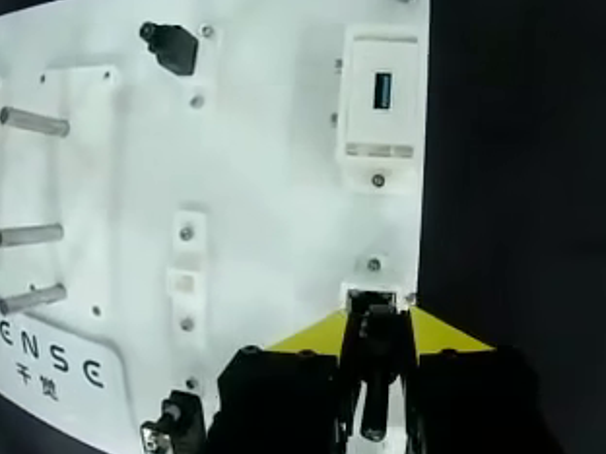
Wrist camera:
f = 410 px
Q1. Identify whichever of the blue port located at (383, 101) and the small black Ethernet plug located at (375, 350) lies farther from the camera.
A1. the blue port

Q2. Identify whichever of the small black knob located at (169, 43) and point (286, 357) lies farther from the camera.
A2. the small black knob located at (169, 43)

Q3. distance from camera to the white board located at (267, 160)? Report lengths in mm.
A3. approximately 160 millimeters

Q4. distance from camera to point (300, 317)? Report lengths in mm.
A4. approximately 162 millimeters

